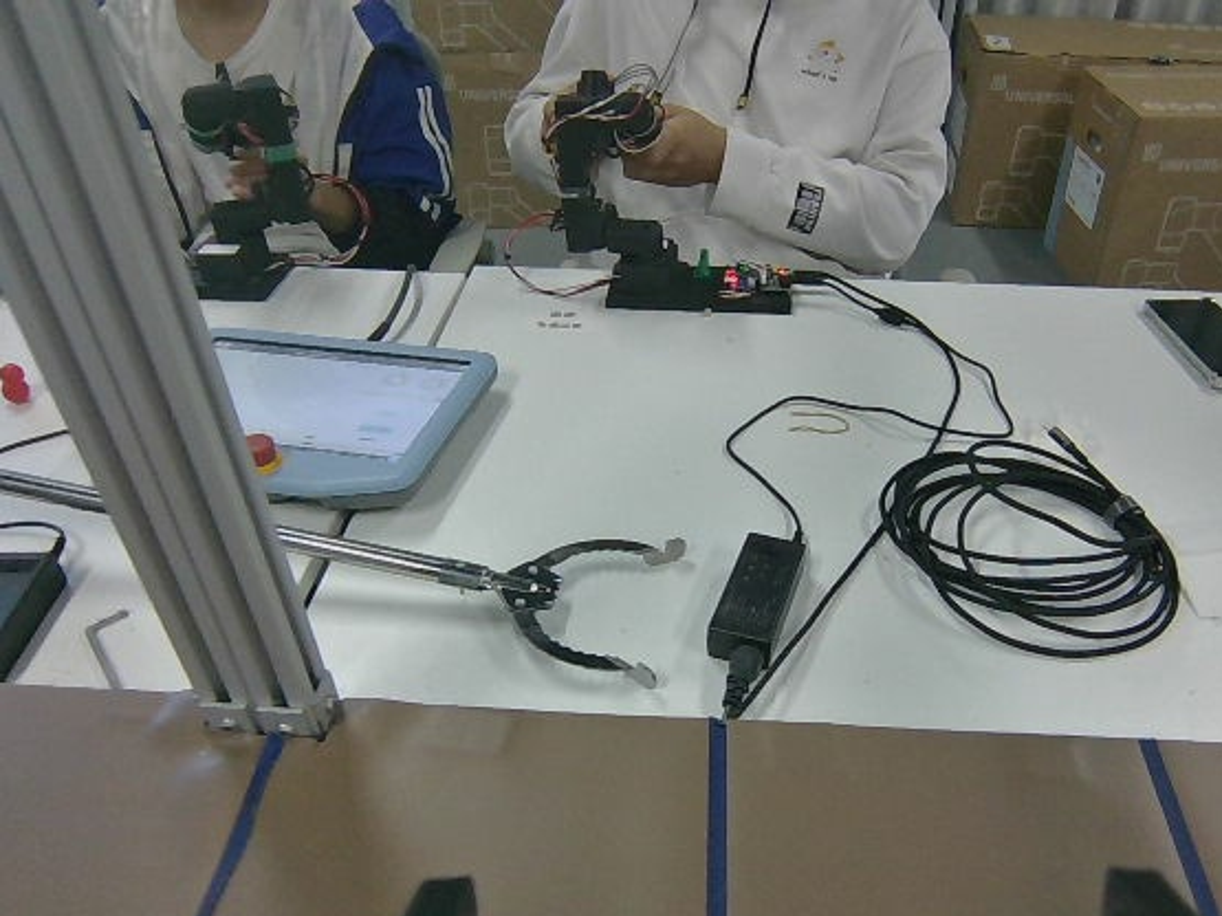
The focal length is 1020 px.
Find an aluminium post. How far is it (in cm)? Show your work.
Pixel: (157, 439)
Endpoints: (56, 405), (212, 351)
Size in the image = sqrt((212 - 56)^2 + (405 - 351)^2) = 165 px
Actual size: about 6.6 cm
Distance = focal length * actual size / size in the image = 1020 * 6.6 / 165 = 40.8 cm
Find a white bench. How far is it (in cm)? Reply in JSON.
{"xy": [928, 439], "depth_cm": 91.0}
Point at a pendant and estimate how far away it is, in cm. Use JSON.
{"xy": [331, 408], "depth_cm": 88.1}
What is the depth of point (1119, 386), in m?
0.97
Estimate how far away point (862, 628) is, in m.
0.73
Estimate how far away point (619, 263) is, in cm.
108.5
